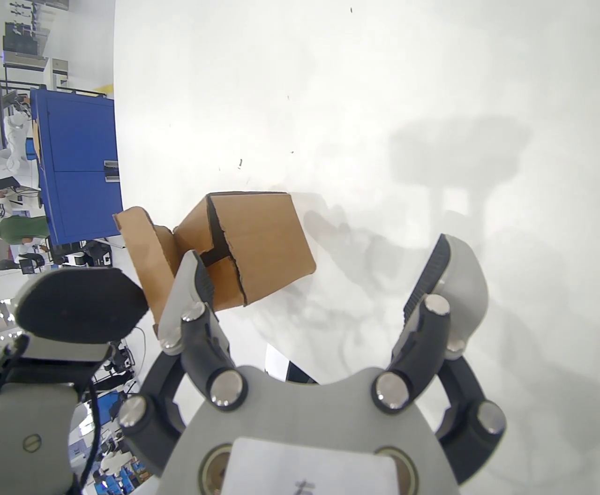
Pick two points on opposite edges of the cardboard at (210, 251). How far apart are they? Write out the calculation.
Real size ≈ 13.0 cm
Opposite edges: (134, 267), (303, 233)
Size in the image = √((303 − 134)² + (267 − 233)²) = 172 px
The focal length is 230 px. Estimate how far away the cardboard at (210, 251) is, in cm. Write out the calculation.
Depth = focal length × real size / size in the image = 230 × 13.0 / 172 = 17.4 cm
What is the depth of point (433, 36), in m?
0.128
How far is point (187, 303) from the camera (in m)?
0.086
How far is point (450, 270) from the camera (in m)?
0.078
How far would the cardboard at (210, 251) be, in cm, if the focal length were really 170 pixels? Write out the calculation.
Depth = focal length × real size / size in the image = 170 × 13.0 / 172 = 12.8 cm
